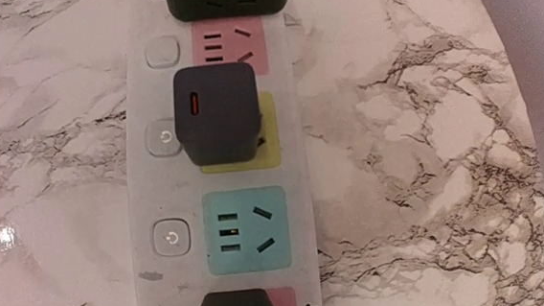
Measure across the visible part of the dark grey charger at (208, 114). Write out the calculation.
True span ≈ 2.7 cm
Edge pixels: (174, 118), (260, 109)
Span in pixels = √((260 - 174)² + (118 - 109)²) = 86 px
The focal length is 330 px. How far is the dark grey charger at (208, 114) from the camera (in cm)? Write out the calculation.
Depth = focal length × true span / span in pixels = 330 × 2.7 / 86 = 10.4 cm
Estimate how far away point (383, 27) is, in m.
0.187
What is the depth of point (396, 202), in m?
0.166
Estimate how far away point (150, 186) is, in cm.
12.1
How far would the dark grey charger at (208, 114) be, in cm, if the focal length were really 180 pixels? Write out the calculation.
Depth = focal length × true span / span in pixels = 180 × 2.7 / 86 = 5.7 cm
